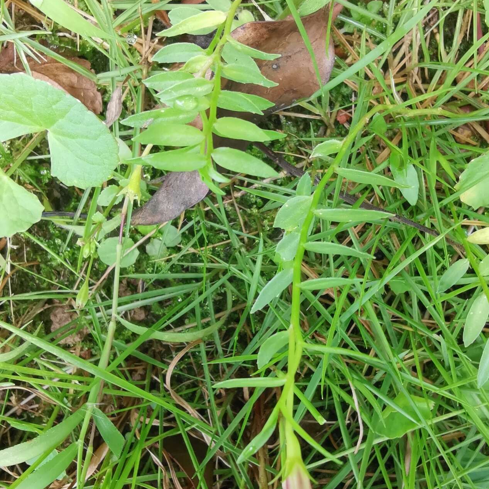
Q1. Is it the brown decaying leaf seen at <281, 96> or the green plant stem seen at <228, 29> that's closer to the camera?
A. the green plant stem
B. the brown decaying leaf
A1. A. the green plant stem

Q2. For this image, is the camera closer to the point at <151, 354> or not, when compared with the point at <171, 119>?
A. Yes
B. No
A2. B. No

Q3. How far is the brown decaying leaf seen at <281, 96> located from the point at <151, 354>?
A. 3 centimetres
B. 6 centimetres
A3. B. 6 centimetres

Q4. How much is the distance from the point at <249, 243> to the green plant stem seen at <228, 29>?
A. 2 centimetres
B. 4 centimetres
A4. B. 4 centimetres

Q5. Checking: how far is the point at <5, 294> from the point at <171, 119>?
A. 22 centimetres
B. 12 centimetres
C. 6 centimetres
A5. C. 6 centimetres

